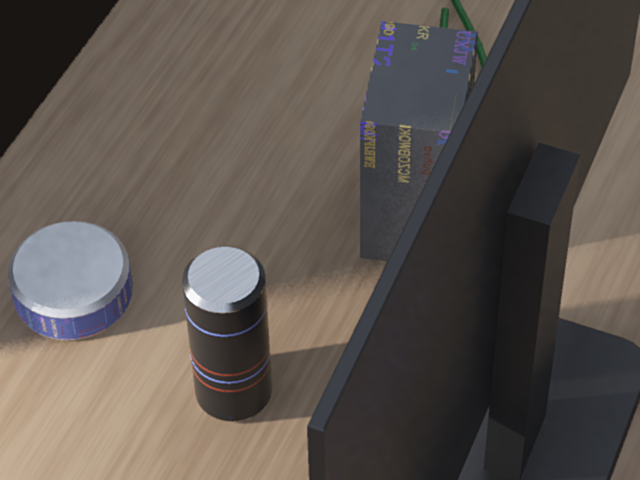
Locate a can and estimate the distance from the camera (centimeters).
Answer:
(70, 280), 138.7 centimeters

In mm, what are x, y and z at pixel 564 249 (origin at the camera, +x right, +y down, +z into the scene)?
(145, 6, 1183)

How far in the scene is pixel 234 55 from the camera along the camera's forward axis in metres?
1.56

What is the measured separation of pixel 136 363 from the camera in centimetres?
138.5

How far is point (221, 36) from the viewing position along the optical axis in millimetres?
1578

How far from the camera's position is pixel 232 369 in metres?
1.30

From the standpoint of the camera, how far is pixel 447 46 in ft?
4.47

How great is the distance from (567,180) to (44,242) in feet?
1.46

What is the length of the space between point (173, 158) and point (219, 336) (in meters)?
0.26

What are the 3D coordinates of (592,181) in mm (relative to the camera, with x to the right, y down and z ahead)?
(202, -43, 1480)

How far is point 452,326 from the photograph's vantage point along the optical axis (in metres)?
1.06

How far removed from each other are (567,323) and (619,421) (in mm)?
86

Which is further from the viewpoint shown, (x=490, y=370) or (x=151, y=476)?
(x=151, y=476)

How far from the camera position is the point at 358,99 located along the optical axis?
1.53 metres

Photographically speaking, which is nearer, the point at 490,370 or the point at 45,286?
the point at 490,370

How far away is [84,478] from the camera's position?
1.33 metres

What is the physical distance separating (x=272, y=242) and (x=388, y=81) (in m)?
0.17

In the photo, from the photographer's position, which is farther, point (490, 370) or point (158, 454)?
point (158, 454)
